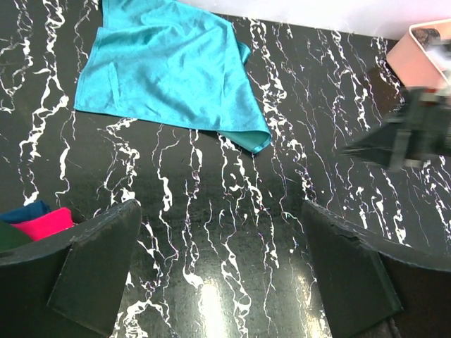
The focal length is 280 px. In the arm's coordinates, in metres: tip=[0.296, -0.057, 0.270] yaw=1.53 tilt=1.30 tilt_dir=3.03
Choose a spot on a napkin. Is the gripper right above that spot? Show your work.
Napkin: pixel (170, 70)
Where the gripper would land: (174, 260)
Gap right in the image ≈ -0.038 m
Gap up in the image ≈ 0.312 m
Image right, in the arm's axes = (cos(yaw), sin(yaw)) = (cos(1.53), sin(1.53)) = (0.041, 0.999)
Image up, in the arm's axes = (-sin(yaw), cos(yaw)) = (-0.999, 0.041)
Move = gap right × image right + gap up × image up = -0.038 × (0.041, 0.999) + 0.312 × (-0.999, 0.041) = (-0.313, -0.025) m
Target = tip + move = (0.296, -0.057) + (-0.313, -0.025) = (-0.017, -0.082) m
Distance to move = √((-0.313)² + (-0.025)²) = 0.314 m
Lined up (within 0.02 m)? 0.314 ≥ 0.02, so no
